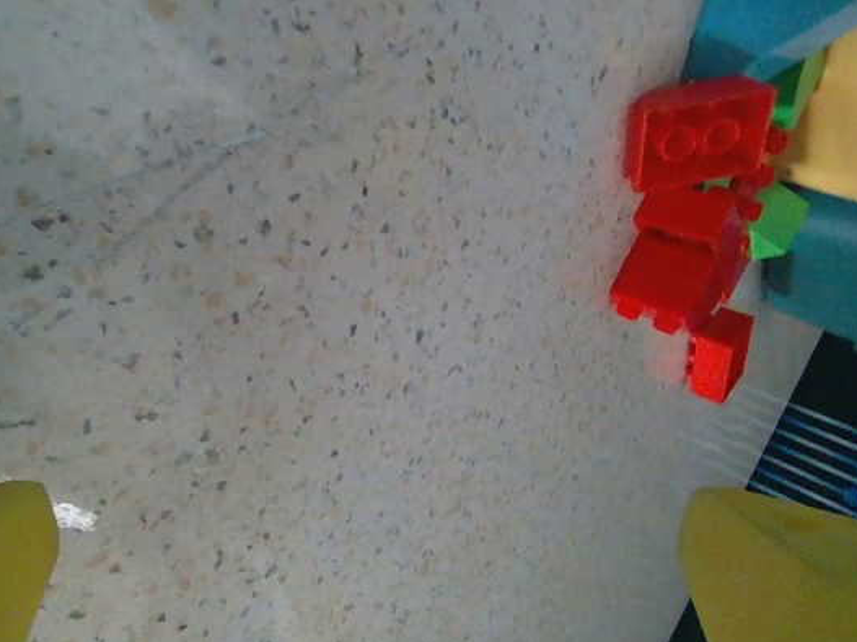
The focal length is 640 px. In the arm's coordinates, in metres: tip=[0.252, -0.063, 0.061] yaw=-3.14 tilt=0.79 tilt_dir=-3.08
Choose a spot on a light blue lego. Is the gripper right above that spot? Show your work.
Light blue lego: pixel (764, 20)
Going straight down, the gripper lands at: (181, 379)
Offset right in the picture ≈ 0.223 m
Offset up in the picture ≈ 0.062 m
Picture right, in the arm's axes = (cos(yaw), sin(yaw)) = (cos(-3.14), sin(-3.14)) = (-1.000, -0.002)
Picture up, in the arm's axes = (-sin(yaw), cos(yaw)) = (0.002, -1.000)
Move = offset right * picture right + offset up * picture up = 0.223 * (-1.000, -0.002) + 0.062 * (0.002, -1.000) = (-0.223, -0.062) m
Target = tip + move = (0.252, -0.063) + (-0.223, -0.062) = (0.029, -0.125) m
Length of the move = sqrt((-0.223)^2 + (-0.062)^2) = 0.231 m
Lined up (within 0.02 m)? 0.231 >= 0.02, so no
